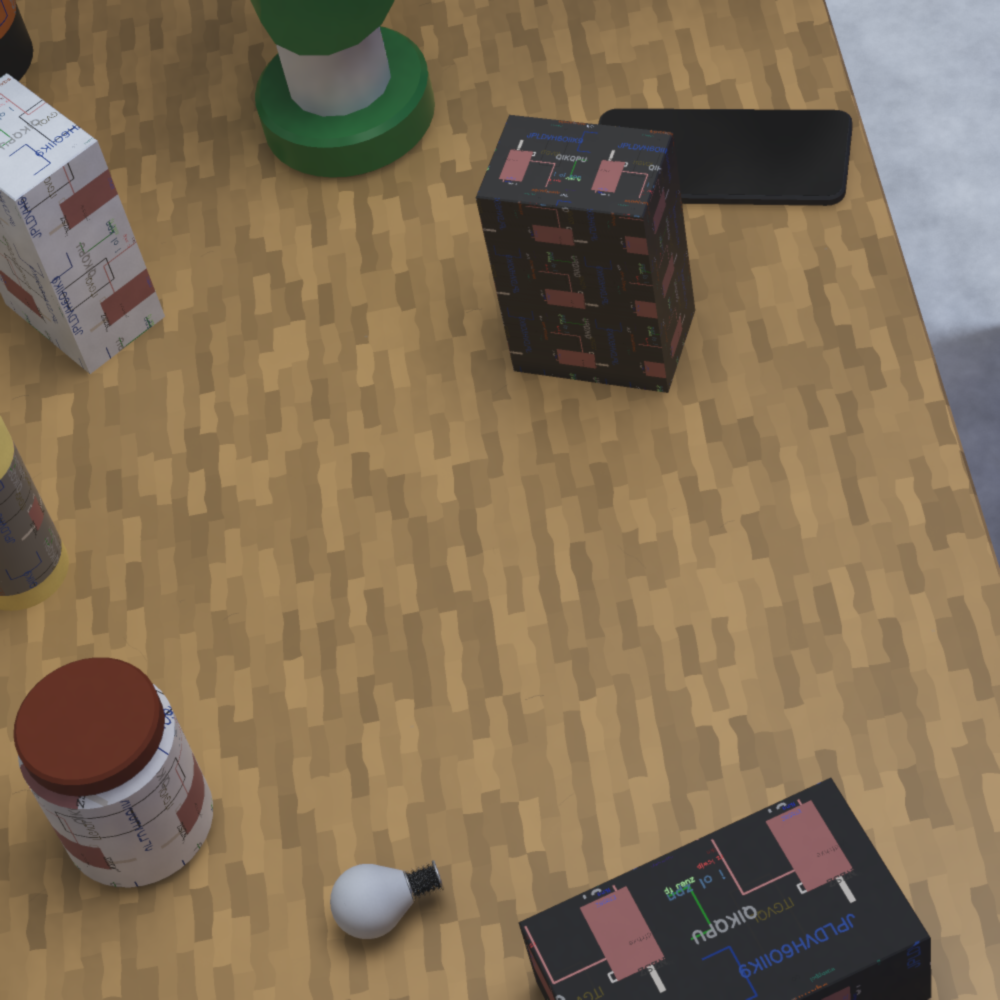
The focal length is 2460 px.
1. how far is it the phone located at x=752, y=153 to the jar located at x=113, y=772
about 0.59 m
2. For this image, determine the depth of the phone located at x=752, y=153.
about 1.54 m
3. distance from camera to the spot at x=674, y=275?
about 1.41 m
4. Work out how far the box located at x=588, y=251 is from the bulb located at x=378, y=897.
about 0.38 m
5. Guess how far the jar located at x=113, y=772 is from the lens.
about 1.21 m
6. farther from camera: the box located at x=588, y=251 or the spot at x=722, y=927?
the box located at x=588, y=251
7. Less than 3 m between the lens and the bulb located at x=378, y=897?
yes
